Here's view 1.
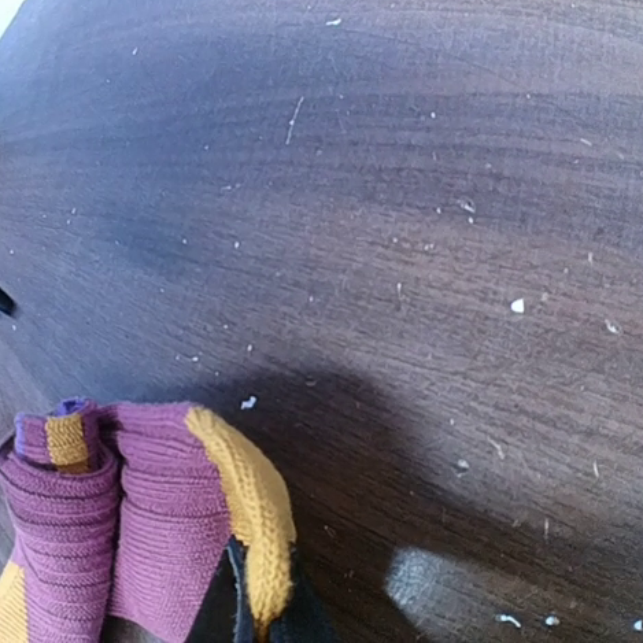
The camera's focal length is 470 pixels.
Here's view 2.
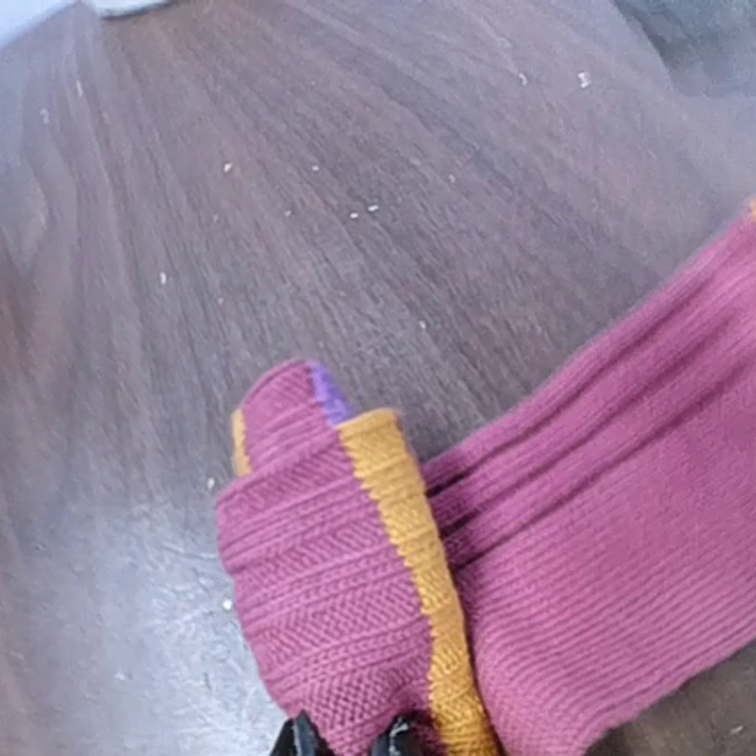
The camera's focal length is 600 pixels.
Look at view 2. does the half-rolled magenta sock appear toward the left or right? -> right
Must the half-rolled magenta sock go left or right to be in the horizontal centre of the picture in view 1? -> right
